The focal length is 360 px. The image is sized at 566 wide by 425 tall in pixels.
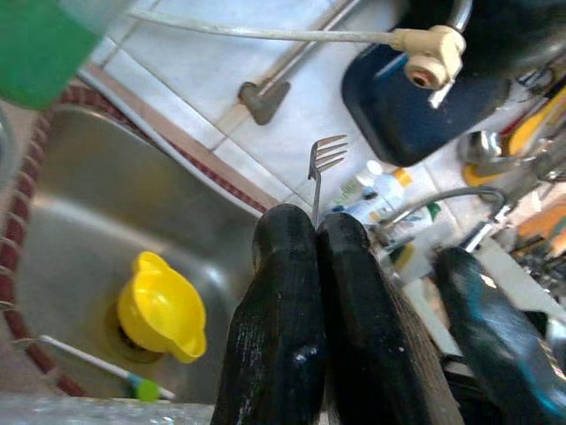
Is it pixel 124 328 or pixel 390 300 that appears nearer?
pixel 390 300

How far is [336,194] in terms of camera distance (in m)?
0.643

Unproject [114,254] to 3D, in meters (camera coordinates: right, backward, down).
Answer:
(-0.233, -0.482, 0.057)

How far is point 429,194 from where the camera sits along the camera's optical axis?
84.2cm

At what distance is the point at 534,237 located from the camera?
0.830m

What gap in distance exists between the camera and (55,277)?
39.1 centimetres

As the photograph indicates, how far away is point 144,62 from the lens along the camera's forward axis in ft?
1.472

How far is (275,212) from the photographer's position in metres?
0.099

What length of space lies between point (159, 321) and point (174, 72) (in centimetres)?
32.0

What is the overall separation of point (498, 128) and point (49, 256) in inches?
32.00

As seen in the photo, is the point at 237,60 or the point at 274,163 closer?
the point at 237,60

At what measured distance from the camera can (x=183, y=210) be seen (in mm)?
518

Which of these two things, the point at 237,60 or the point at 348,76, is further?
the point at 348,76

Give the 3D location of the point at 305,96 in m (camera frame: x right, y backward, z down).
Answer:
(0.032, -0.565, -0.185)

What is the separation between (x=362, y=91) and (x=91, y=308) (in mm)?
483

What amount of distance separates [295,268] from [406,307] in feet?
0.071

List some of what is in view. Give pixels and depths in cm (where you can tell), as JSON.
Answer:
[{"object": "yellow funnel-like cup", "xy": [164, 310], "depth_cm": 45.3}, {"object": "metal fork", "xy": [322, 154]}]

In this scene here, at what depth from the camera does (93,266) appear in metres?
0.443
